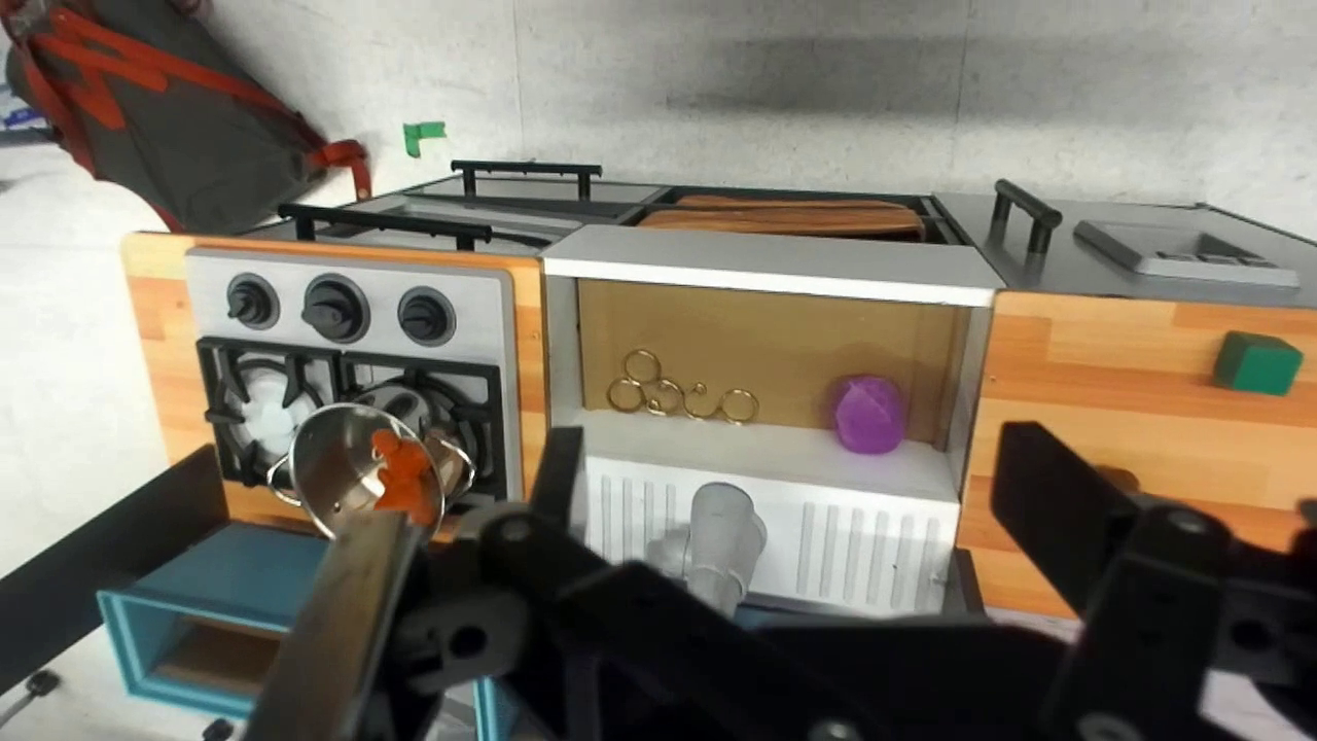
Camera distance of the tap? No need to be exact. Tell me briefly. The camera is 558 mm from the tap.
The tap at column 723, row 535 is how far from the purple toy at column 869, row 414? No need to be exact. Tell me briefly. 164 mm or so.
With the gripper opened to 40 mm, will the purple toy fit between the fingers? Nope
